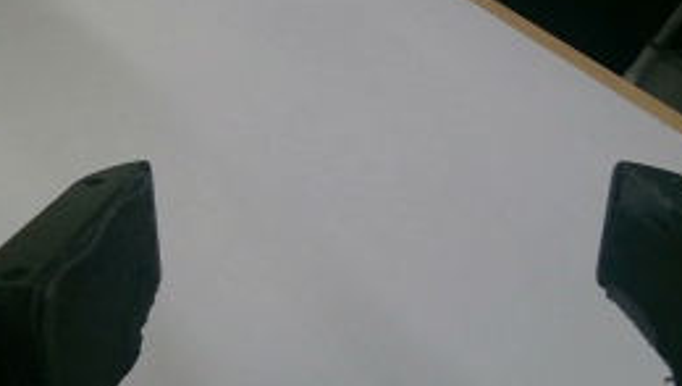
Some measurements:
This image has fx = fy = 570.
- Estimate depth: point <245, 122>. A rough figure will do.
- 0.25 m from the camera.
- Need to know the nearer one: point <337, 45> or point <302, 277>.
- Point <302, 277> is the nearer one.
- From where this photo was taken, how far away is point <45, 72>? A rough figure will do.
- 0.23 m or so.
- Measure point <82, 326> to point <295, 277>, straight line. A rough figure will do.
- That's roughly 0.13 m.
- Find the distance between point <295, 277> and the camera. A rough figure will do.
- Depth: 0.19 m.
- Could you check if point <82, 326> is closer to the camera than 0.16 m?
- Yes.
- Find the distance between point <337, 45> and point <302, 277>. A rough figure will do.
- My estimate is 0.17 m.
